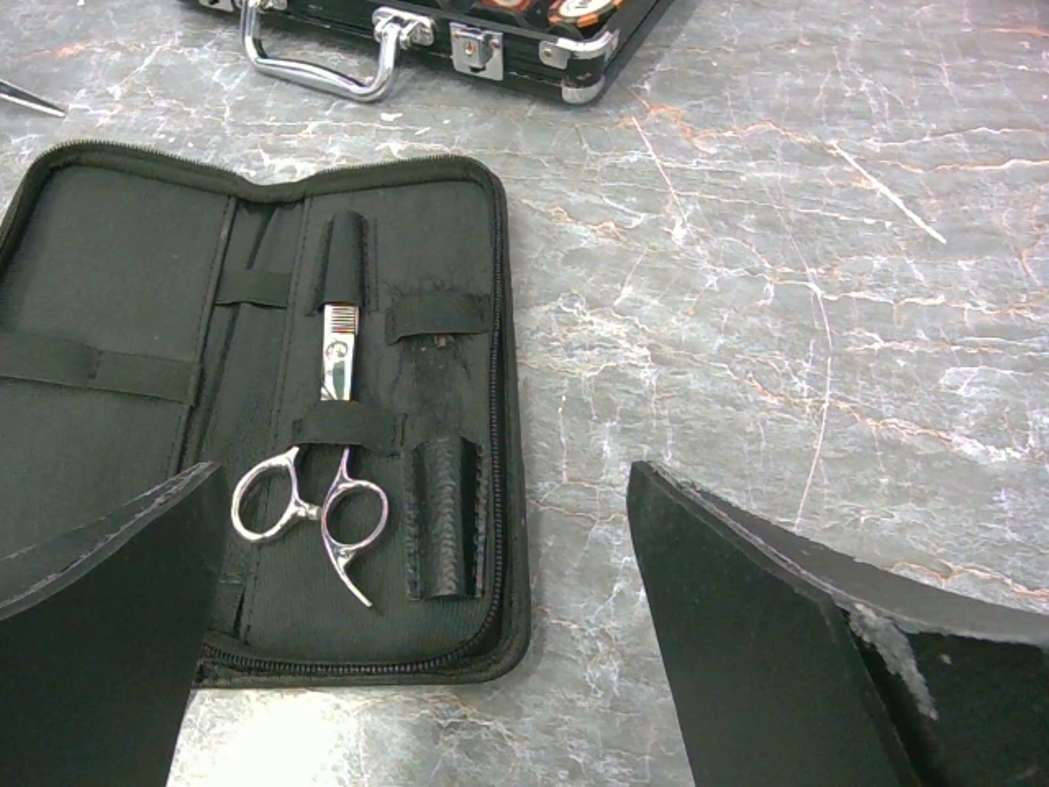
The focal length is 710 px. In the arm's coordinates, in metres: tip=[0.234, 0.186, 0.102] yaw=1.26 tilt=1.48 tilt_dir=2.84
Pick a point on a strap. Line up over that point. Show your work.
Strap: pixel (20, 356)
Where the gripper would land: (461, 595)
Error right in the picture: about -0.157 m
Error up in the picture: about 0.085 m
Picture right, in the arm's axes = (cos(yaw), sin(yaw)) = (cos(1.26), sin(1.26)) = (0.306, 0.952)
Picture up, in the arm's axes = (-sin(yaw), cos(yaw)) = (-0.952, 0.306)
Move = error right * picture right + error up * picture up = -0.157 * (0.306, 0.952) + 0.085 * (-0.952, 0.306) = (-0.129, -0.123) m
Target = tip + move = (0.234, 0.186) + (-0.129, -0.123) = (0.105, 0.063) m
Distance to move = sqrt((-0.129)^2 + (-0.123)^2) = 0.178 m
Lined up before moving (within 0.02 m)? 0.178 >= 0.02, so no
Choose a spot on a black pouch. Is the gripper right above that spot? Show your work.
Black pouch: pixel (131, 361)
Where the gripper would land: (461, 595)
Error right in the picture: about -0.123 m
Error up in the picture: about 0.092 m
Picture right, in the arm's axes = (cos(yaw), sin(yaw)) = (cos(1.26), sin(1.26)) = (0.306, 0.952)
Picture up, in the arm's axes = (-sin(yaw), cos(yaw)) = (-0.952, 0.306)
Move = error right * picture right + error up * picture up = -0.123 * (0.306, 0.952) + 0.092 * (-0.952, 0.306) = (-0.125, -0.089) m
Target = tip + move = (0.234, 0.186) + (-0.125, -0.089) = (0.109, 0.097) m
Distance to move = sqrt((-0.125)^2 + (-0.089)^2) = 0.153 m
Lined up (within 0.02 m)? 0.153 >= 0.02, so no
